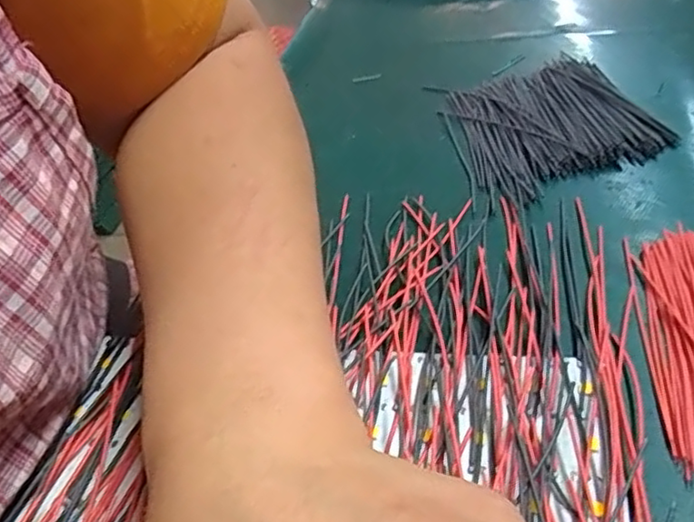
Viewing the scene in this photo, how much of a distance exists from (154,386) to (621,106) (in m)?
0.323

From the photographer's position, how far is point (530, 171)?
34.6 centimetres

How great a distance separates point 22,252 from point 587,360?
0.194 metres

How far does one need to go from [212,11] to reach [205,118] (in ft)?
0.146

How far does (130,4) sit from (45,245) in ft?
0.295

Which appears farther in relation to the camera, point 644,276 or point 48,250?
point 644,276

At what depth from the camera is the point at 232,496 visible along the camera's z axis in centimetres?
14.2

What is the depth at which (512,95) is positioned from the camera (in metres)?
0.419

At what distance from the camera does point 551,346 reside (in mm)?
251

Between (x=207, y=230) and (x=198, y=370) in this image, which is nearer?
(x=198, y=370)

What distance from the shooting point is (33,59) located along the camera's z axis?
19.1 cm

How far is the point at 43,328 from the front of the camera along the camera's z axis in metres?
0.203

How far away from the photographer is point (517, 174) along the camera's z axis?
0.346 m

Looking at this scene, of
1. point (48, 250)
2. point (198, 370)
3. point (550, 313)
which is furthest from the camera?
point (550, 313)

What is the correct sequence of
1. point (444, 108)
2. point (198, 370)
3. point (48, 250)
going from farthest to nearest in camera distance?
point (444, 108)
point (48, 250)
point (198, 370)

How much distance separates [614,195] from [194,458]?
0.848 feet

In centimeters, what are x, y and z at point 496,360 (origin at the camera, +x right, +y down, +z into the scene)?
(6.0, 3.9, 24.8)

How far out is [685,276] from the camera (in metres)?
0.258

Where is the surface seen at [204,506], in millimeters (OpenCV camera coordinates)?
(-29, 52, 143)

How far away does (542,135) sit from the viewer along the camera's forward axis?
1.210 feet

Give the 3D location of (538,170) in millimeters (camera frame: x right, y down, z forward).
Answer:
(107, -51, 347)

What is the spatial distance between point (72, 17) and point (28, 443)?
0.139 metres
